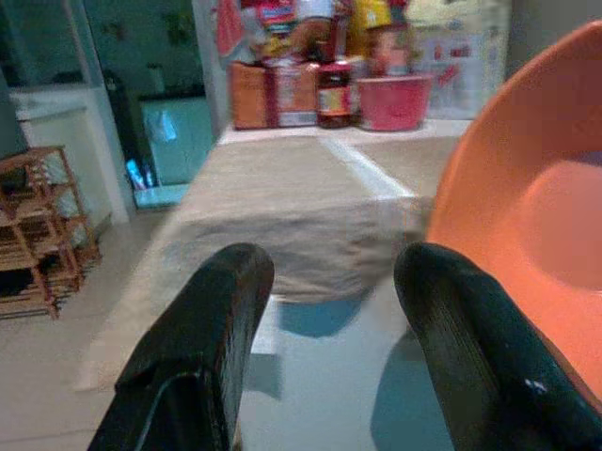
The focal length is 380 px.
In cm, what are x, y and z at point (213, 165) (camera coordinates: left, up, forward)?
(11.9, 7.5, 49.5)

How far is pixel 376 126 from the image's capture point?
64.2cm

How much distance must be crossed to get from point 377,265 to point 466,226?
0.115 m

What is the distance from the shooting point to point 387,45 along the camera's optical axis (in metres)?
0.618

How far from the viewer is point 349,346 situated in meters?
0.410

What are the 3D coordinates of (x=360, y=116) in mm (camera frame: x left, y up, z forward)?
(-103, 192, 674)

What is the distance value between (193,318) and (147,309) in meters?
0.254

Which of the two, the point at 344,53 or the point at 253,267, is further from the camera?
the point at 344,53

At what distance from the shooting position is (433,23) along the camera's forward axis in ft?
2.135

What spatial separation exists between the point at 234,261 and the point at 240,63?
27.11 inches

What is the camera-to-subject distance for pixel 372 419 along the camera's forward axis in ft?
1.517

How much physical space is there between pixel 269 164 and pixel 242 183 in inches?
3.10

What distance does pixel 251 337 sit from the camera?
8.8cm

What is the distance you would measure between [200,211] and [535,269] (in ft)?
0.886

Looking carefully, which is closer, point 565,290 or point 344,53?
point 565,290

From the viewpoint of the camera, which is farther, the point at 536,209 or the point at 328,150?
the point at 328,150

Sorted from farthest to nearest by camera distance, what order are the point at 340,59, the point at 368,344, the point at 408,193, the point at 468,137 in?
the point at 340,59 > the point at 368,344 > the point at 408,193 > the point at 468,137

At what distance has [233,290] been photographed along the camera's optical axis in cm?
7.2

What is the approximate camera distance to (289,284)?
1.121 feet

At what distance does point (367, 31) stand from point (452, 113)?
21.3 centimetres

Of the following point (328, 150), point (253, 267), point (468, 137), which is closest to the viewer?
point (253, 267)

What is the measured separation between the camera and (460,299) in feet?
0.232

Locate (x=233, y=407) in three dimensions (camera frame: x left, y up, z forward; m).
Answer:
(0.013, -0.035, 0.070)
